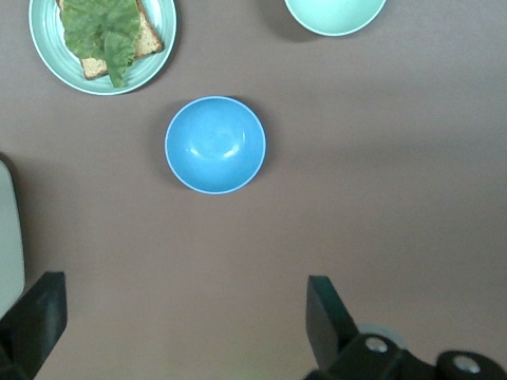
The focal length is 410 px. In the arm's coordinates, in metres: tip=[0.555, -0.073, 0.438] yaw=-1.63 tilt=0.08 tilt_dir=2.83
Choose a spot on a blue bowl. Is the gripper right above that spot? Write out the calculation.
Blue bowl: at (216, 138)
Where the gripper would land: (212, 134)
Gap right in the picture ≈ 0.005 m
Gap up in the picture ≈ -0.006 m
Picture right, in the arm's axes = (cos(yaw), sin(yaw)) = (cos(-1.63), sin(-1.63)) = (-0.059, -0.998)
Picture up, in the arm's axes = (-sin(yaw), cos(yaw)) = (0.998, -0.059)
Move = gap right × picture right + gap up × picture up = 0.005 × (-0.059, -0.998) + (-0.006) × (0.998, -0.059) = (-0.006, -0.005) m
New position = tip + move = (0.555, -0.073) + (-0.006, -0.005) = (0.549, -0.078) m
Distance to move = √((-0.006)² + (-0.005)²) = 0.008 m
Lined up (within 0.02 m)? 0.008 < 0.02, so yes
